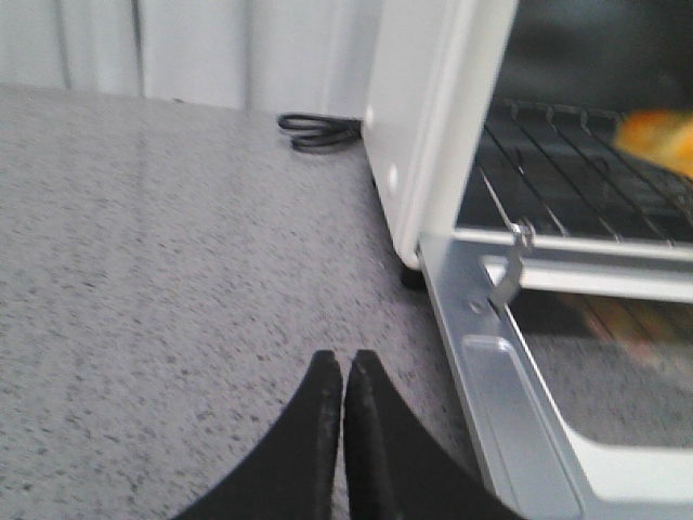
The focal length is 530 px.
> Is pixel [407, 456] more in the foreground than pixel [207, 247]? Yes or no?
Yes.
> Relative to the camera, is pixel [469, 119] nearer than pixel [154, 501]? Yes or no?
No.
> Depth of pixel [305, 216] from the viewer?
14.7 in.
